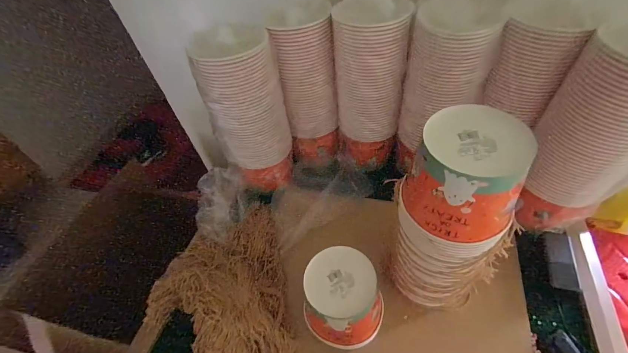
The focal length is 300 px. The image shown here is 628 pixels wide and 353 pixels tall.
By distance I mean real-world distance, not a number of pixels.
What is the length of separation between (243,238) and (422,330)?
0.444 meters

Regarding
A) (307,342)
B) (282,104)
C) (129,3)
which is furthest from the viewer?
(129,3)

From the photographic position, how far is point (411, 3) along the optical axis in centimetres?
58.9

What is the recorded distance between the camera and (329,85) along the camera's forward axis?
2.339 feet

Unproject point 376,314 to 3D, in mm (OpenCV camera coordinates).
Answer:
(128, 283, 605)

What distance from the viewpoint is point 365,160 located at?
81.3 centimetres

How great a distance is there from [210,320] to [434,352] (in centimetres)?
44.1

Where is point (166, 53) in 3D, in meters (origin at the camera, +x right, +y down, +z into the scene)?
(-0.463, -0.387, 0.956)

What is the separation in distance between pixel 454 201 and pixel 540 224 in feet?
1.367

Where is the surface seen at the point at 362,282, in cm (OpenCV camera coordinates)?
(8.6, 18.8, 52.1)

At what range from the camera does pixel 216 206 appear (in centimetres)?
78.1

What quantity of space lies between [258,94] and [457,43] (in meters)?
0.402

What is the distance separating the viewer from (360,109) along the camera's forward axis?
27.32 inches

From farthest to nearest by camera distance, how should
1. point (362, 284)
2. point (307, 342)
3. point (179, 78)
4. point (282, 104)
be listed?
point (179, 78) → point (282, 104) → point (307, 342) → point (362, 284)

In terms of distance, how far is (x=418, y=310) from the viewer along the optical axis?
1.990 ft

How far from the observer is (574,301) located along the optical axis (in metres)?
0.565

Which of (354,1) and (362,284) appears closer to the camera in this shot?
(362,284)

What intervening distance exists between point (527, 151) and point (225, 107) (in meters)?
0.541

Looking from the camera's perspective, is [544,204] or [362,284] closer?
[362,284]

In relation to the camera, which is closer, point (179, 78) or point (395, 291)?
point (395, 291)

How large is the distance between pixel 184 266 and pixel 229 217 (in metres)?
0.152

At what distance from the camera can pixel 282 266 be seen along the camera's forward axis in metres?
0.693

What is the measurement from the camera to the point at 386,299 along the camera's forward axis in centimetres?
62.3
